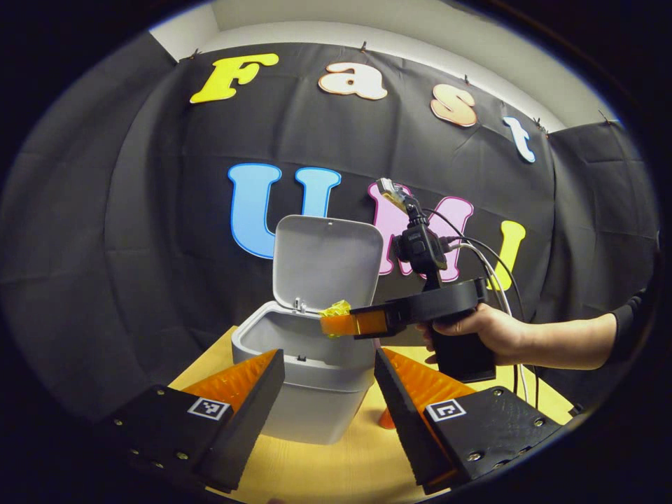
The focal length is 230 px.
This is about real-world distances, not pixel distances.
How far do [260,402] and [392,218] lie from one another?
2.045ft

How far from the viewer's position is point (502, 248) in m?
0.659

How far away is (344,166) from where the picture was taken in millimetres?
612

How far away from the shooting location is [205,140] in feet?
1.842

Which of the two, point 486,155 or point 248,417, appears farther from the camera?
point 486,155

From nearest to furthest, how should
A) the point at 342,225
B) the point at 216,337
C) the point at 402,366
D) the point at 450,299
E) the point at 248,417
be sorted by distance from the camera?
1. the point at 248,417
2. the point at 402,366
3. the point at 450,299
4. the point at 342,225
5. the point at 216,337

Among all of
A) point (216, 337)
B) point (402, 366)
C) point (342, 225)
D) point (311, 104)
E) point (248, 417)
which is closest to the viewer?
point (248, 417)

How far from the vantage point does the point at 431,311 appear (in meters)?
0.168

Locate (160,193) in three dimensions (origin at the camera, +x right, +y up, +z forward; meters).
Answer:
(-0.601, 0.237, 0.572)

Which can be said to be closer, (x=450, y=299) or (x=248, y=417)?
(x=248, y=417)

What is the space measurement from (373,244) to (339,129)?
459 mm

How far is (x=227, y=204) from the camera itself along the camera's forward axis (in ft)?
1.995

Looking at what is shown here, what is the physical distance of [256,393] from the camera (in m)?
0.085

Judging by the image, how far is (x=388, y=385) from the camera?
0.341 feet

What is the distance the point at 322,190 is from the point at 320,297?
1.184 ft

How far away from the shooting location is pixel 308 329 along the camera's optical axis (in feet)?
1.401

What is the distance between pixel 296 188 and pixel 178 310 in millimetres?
692

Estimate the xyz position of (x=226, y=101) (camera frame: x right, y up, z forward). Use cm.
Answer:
(-37.4, 60.6, 54.0)

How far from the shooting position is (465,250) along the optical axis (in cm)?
66.1

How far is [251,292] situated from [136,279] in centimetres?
43.6

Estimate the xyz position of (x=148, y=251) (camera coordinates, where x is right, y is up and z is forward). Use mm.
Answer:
(-654, 8, 578)

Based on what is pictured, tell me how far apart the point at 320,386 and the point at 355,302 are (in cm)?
20.8

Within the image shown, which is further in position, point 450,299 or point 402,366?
point 450,299
